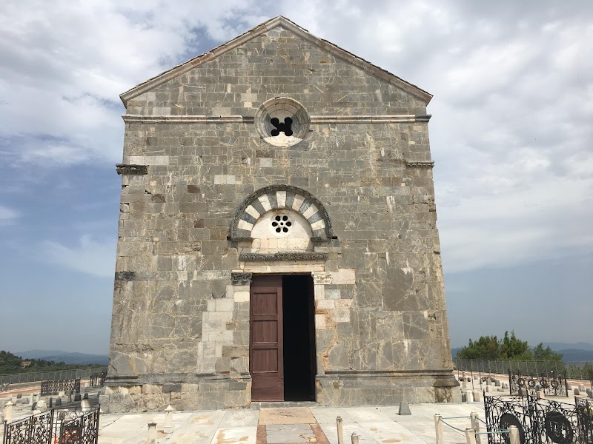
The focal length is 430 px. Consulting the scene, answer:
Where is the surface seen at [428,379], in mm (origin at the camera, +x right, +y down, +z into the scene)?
(3356, 4018, 10844)

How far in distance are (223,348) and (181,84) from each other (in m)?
7.55

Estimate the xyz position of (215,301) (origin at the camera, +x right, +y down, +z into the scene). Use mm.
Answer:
(-2099, 2060, 10992)

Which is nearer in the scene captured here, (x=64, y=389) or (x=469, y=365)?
(x=64, y=389)

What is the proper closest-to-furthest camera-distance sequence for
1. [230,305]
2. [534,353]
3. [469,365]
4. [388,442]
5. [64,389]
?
[388,442]
[230,305]
[64,389]
[469,365]
[534,353]

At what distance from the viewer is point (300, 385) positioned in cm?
1435

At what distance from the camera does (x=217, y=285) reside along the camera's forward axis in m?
11.1

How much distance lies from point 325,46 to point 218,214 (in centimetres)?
607

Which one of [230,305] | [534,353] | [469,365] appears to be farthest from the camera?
[534,353]

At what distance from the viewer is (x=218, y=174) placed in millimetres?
11844

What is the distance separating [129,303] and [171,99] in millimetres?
5865

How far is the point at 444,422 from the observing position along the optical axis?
8.32 meters

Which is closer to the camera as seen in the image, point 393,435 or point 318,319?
point 393,435

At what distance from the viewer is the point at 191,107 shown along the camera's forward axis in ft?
40.2

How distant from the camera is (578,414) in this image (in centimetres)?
593

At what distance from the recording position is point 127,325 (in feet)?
35.4

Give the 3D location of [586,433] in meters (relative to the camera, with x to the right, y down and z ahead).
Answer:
(3.95, 2.88, 5.79)

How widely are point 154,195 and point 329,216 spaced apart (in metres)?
4.82

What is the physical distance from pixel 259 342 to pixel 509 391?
8456 millimetres

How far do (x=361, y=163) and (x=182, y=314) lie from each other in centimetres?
637

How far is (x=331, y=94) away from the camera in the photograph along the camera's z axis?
12.6m

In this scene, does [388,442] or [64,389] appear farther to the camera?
[64,389]

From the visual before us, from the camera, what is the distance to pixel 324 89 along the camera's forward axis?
1262 centimetres
